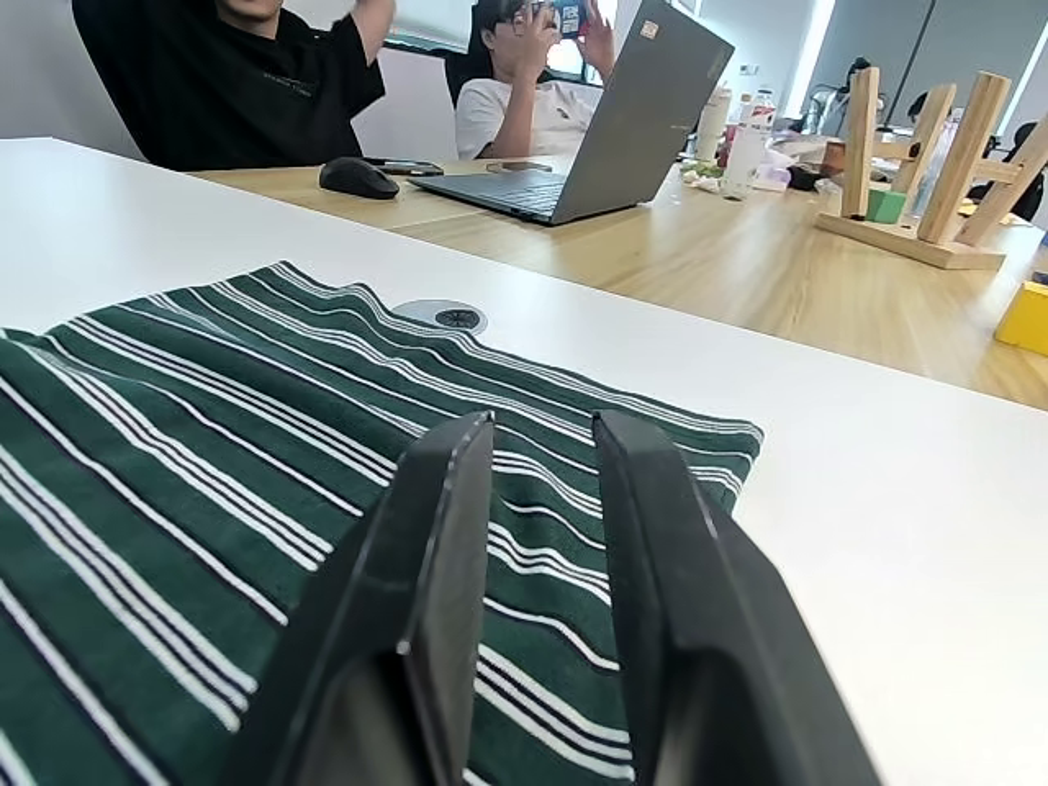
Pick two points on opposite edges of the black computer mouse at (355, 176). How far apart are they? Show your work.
Actual size ≈ 9.9 cm
Edge pixels: (321, 170), (397, 184)
Apparent size = sqrt((397 - 321)^2 + (184 - 170)^2) = 77 px
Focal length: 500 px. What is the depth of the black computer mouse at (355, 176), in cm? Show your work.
Depth = focal length * actual size / apparent size = 500 * 9.9 / 77 = 64.3 cm
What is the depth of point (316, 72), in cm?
93.1
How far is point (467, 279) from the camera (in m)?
0.373
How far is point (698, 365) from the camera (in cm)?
29.4
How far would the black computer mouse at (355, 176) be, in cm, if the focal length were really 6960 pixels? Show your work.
Depth = focal length * actual size / apparent size = 6960 * 9.9 / 77 = 894.9 cm
